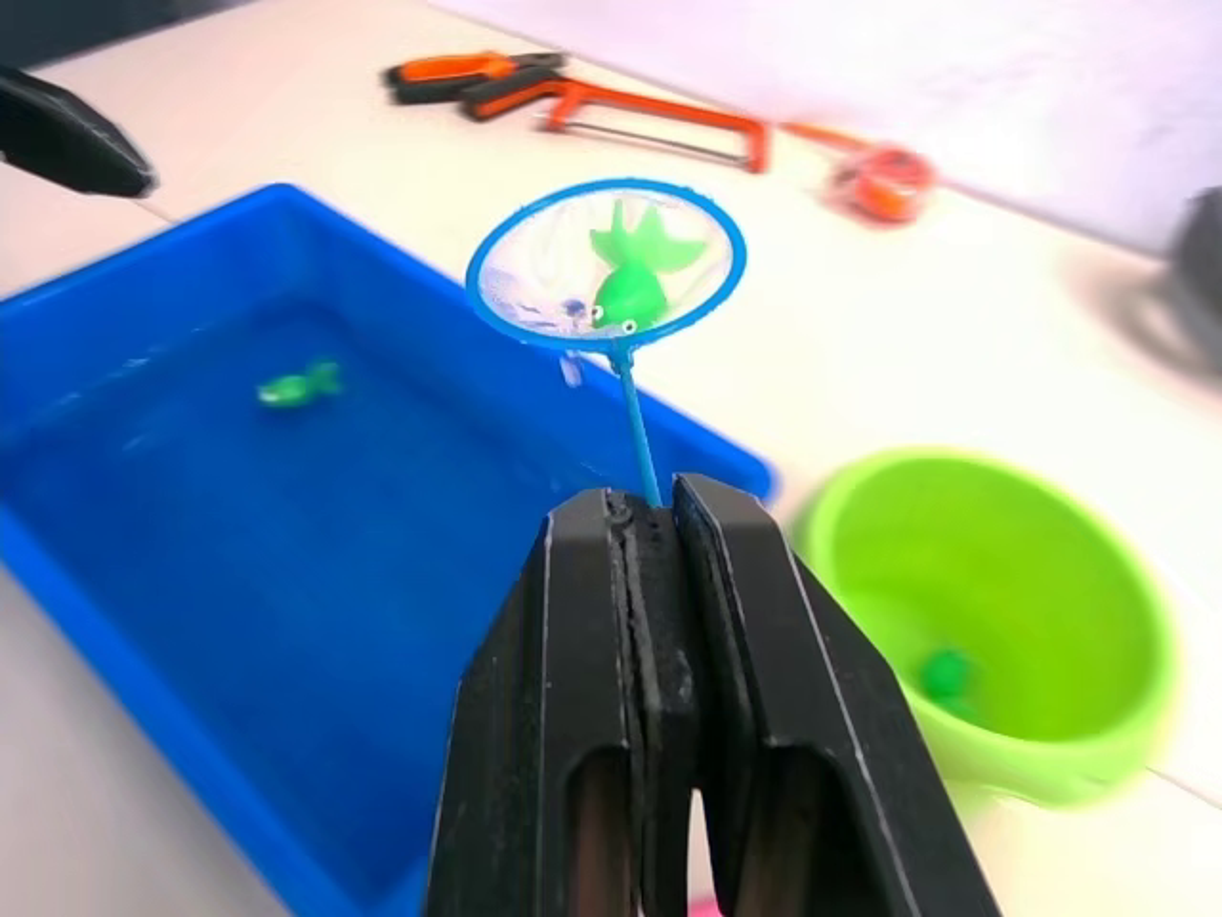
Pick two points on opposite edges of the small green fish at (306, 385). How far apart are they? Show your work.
Actual size ≈ 3.7 cm
Opposite edges: (264, 402), (337, 374)
Apparent size = √((337 − 264)² + (402 − 374)²) = 78 px
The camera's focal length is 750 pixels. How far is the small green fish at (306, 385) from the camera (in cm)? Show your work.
Depth = focal length × actual size ÷ apparent size = 750 × 3.7 ÷ 78 = 35.6 cm
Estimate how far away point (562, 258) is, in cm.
20.0
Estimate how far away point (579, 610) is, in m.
0.064
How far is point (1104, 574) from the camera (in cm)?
24.3
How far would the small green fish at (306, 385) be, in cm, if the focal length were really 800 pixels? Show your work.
Depth = focal length × actual size ÷ apparent size = 800 × 3.7 ÷ 78 = 37.9 cm
